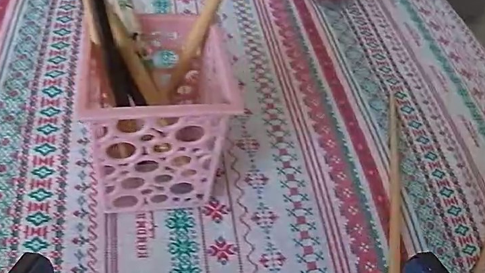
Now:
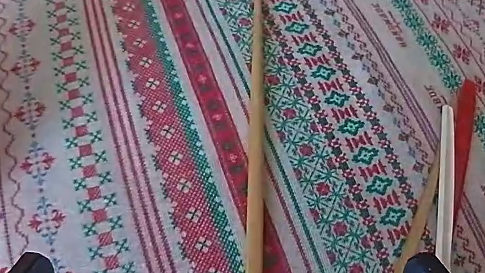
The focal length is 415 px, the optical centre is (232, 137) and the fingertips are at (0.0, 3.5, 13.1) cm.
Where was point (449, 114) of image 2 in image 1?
out of view
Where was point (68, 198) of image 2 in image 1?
[279, 205]
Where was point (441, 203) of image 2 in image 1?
out of view
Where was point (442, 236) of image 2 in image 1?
out of view
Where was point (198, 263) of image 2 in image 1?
[361, 258]
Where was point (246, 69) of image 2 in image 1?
[386, 146]
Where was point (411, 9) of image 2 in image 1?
[483, 122]
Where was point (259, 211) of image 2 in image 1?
[397, 233]
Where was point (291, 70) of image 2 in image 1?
[412, 151]
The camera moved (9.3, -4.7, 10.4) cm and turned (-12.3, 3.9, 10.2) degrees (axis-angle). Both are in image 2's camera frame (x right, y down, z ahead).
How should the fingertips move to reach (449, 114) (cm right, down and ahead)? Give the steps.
In image 1: out of view, so can't triangulate
Estimated depth ≈ 22.4 cm
Right of the camera ≈ 13.1 cm
Down from the camera ≈ -1.4 cm
Offset = (right, down, depth) - fingertips = (13.1, -1.4, 22.4) - (0.0, 3.5, 13.1) = (13.1, -4.9, 9.3) cm
Between the fingers? no
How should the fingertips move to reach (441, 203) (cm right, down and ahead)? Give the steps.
In image 1: out of view, so can't triangulate
Estimated depth ≈ 19.8 cm
Right of the camera ≈ 11.1 cm
Down from the camera ≈ 3.5 cm
Offset = (right, down, depth) - fingertips = (11.1, 3.5, 19.8) - (0.0, 3.5, 13.1) = (11.1, 0.0, 6.7) cm
Between the fingers? no
